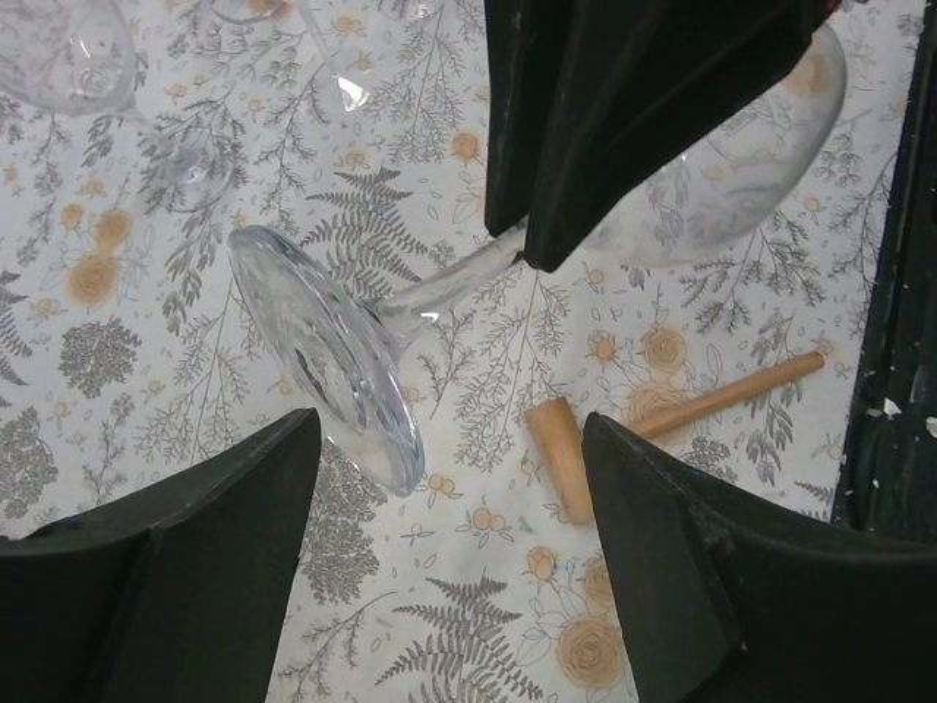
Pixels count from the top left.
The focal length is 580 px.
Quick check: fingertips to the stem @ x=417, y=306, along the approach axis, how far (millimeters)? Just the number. 15
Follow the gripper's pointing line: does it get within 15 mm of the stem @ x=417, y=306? No
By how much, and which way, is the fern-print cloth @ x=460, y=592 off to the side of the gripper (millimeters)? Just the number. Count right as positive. +3
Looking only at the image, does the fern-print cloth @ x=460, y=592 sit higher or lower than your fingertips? Lower
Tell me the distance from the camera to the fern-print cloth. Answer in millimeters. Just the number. 350
